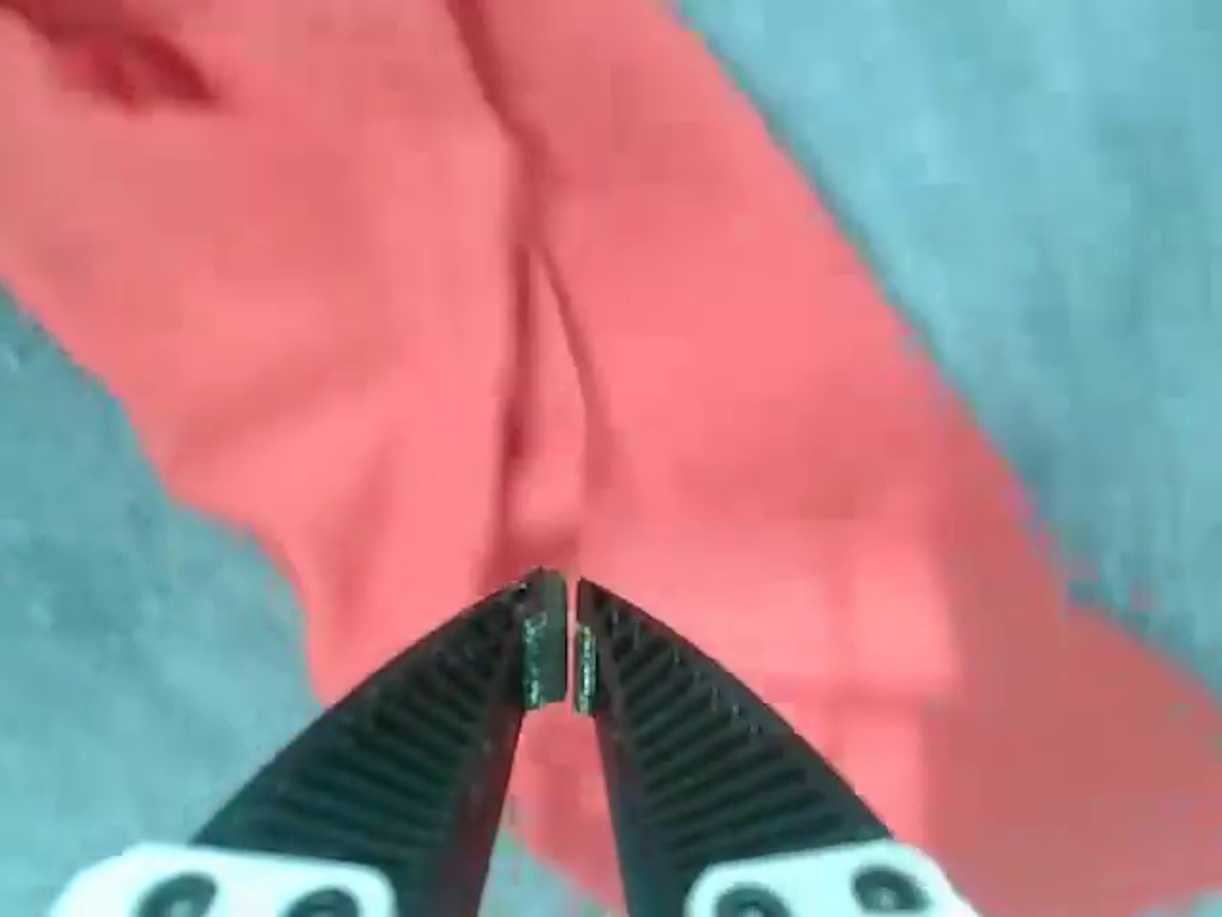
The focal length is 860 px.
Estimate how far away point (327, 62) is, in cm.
14.8
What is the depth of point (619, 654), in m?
0.12
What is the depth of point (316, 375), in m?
0.17
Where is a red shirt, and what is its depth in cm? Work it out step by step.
Pixel: (650, 365)
Opposite edges: (313, 675), (855, 255)
Span in pixels = √((855 − 313)² + (675 − 255)²) = 686 px
Physical span ≈ 14.8 cm
Distance from the camera = focal length × physical span / span in pixels = 860 × 14.8 / 686 = 18.6 cm
